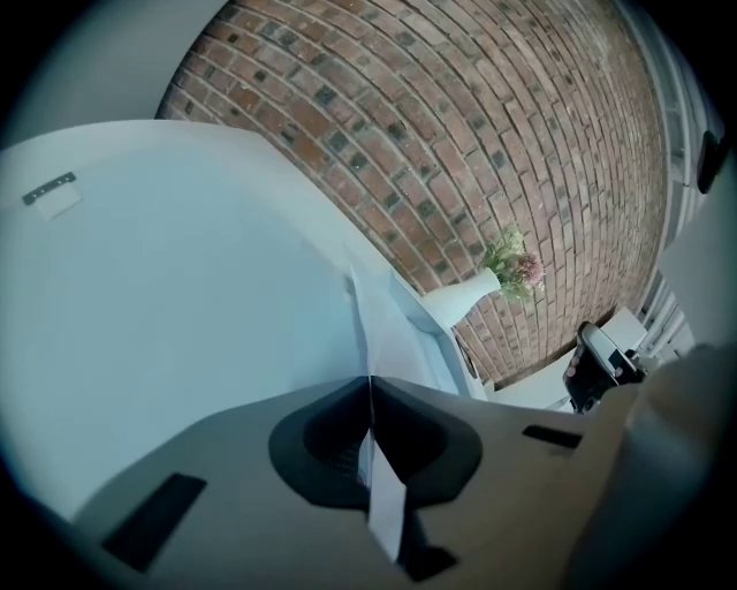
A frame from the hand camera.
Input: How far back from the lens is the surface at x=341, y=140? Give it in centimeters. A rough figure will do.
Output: around 32 centimeters
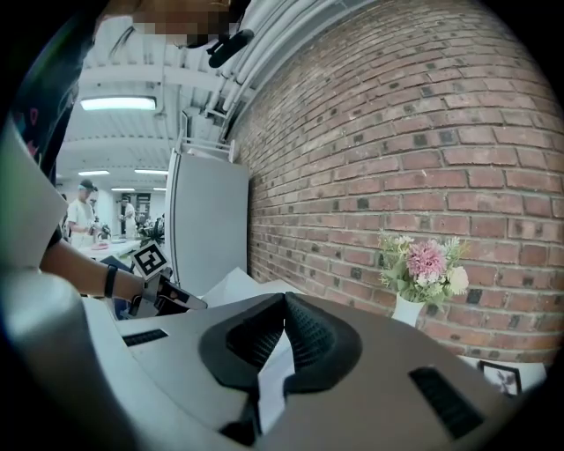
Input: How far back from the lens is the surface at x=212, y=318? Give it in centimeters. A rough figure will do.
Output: around 6 centimeters
